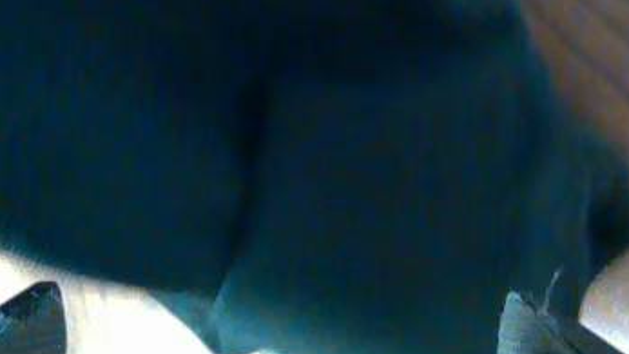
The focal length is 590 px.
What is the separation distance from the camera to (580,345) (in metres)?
0.077

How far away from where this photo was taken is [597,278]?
207 mm

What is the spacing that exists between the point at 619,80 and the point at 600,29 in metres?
0.021

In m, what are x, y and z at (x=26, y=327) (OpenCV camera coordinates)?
(-0.040, 0.021, 0.081)

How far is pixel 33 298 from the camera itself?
0.276 feet

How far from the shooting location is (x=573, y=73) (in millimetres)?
221

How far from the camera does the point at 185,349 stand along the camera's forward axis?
313 mm

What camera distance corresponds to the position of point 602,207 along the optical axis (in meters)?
0.206

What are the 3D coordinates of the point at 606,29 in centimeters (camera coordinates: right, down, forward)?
(10.7, -5.4, 21.7)

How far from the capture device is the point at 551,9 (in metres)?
0.229

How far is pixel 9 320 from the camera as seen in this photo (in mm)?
77

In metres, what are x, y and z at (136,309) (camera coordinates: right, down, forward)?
(-0.102, 0.075, 0.340)

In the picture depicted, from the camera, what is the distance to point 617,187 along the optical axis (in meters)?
0.208

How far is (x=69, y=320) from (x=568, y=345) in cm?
35.9
